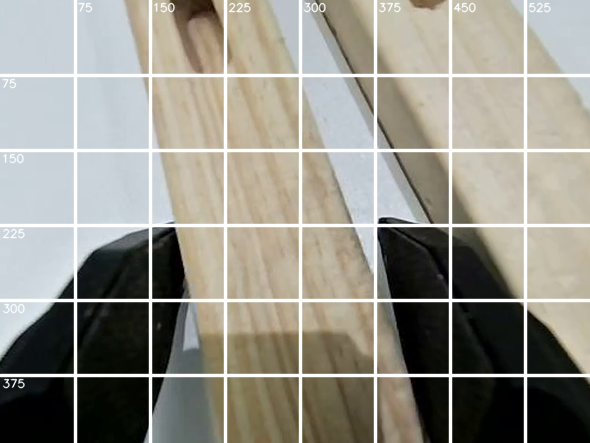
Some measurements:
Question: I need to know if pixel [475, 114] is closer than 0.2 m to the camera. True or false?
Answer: true

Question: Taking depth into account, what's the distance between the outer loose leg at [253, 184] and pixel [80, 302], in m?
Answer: 0.040 m

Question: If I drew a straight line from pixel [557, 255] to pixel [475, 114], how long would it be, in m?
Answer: 0.036 m

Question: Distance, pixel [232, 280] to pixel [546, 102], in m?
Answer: 0.084 m

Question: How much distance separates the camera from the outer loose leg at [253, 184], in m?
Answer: 0.082 m

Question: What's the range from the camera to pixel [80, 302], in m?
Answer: 0.063 m

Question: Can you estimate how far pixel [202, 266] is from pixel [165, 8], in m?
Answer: 0.070 m

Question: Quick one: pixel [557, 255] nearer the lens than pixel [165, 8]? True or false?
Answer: true

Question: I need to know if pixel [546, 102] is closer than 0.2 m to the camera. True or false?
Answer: true

